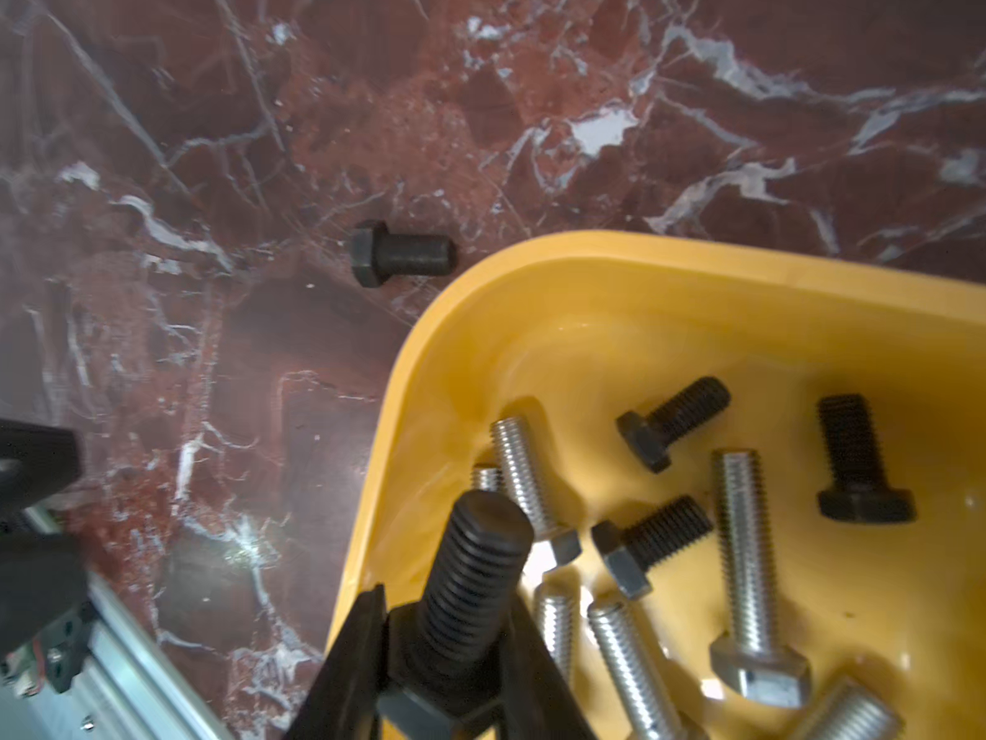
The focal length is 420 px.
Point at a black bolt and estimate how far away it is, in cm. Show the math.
Location: (649, 433)
Edges: (632, 450), (721, 383)
Span in pixels = sqrt((721 - 632)**2 + (450 - 383)**2) = 111 px
Actual span ~ 3.3 cm
Distance from the camera = focal length * actual span / span in pixels = 420 * 3.3 / 111 = 12.5 cm
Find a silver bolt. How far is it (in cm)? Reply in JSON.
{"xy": [757, 666], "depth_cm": 11.8}
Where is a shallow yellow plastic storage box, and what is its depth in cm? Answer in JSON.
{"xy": [571, 332], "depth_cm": 15.2}
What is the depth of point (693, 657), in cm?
14.1
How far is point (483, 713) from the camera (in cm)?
7.4
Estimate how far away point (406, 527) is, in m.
0.138
